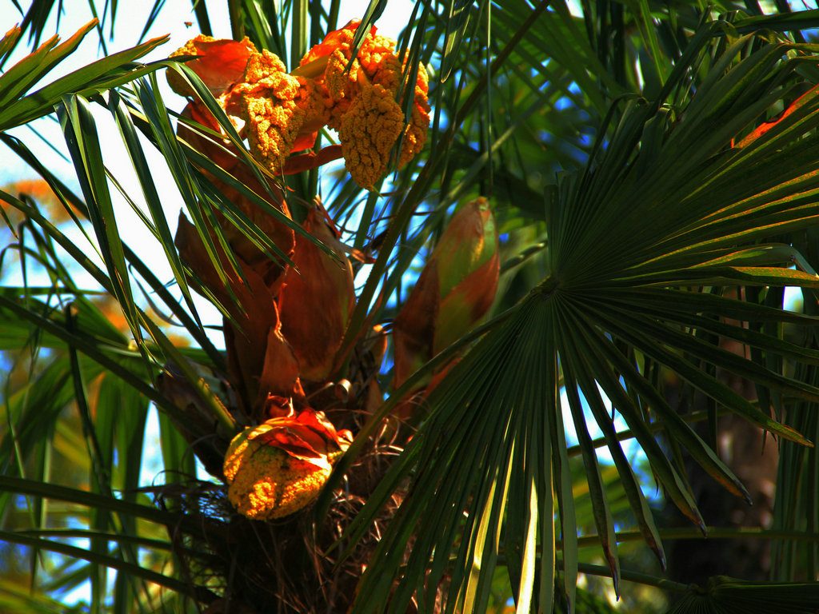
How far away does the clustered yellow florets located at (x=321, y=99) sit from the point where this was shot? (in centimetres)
Looks like 153.4 cm.
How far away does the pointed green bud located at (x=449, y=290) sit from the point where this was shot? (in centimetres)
Looks like 177.2 cm.
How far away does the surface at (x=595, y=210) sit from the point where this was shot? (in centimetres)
Looks like 152.8 cm.
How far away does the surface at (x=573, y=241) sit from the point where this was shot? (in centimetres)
Looks like 152.9 cm.
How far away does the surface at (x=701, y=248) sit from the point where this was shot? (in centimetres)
Looks like 142.3 cm.
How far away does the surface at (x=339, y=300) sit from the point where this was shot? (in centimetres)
Looks like 171.1 cm.
